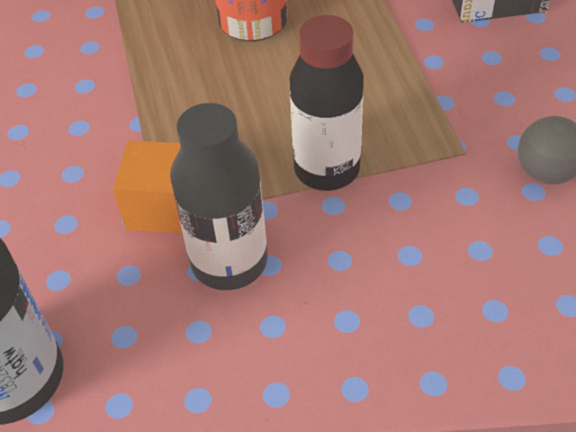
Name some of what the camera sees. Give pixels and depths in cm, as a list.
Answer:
- cube (147, 187): 48.9 cm
- ball (549, 150): 50.1 cm

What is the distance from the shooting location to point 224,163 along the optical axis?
42.0cm

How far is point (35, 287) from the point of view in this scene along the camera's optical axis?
49.9 cm

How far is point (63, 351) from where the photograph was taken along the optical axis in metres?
0.471

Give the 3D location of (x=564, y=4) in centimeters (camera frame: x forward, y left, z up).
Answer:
(64.1, -21.3, 16.3)

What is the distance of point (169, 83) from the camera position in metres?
0.602

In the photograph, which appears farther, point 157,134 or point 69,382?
point 157,134

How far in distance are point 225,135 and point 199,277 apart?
0.376 feet

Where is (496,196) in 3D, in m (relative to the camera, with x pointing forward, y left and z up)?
(0.527, -0.132, 0.012)

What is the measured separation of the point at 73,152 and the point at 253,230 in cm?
17.2

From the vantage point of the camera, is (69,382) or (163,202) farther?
(163,202)

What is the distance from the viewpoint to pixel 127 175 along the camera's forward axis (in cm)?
49.6

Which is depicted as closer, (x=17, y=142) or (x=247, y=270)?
(x=247, y=270)

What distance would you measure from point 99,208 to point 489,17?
325 millimetres

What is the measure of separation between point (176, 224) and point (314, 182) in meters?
0.091

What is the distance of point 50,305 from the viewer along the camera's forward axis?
49.0 cm

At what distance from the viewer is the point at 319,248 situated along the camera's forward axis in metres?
0.508

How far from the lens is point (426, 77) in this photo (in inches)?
23.51
